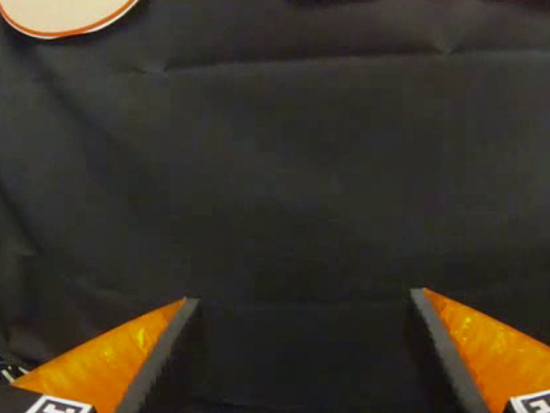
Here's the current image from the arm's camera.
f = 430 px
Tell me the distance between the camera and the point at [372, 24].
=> 44.9 centimeters.
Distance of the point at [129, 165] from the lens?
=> 56.4 centimeters.
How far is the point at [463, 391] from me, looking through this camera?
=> 8.9 centimeters.
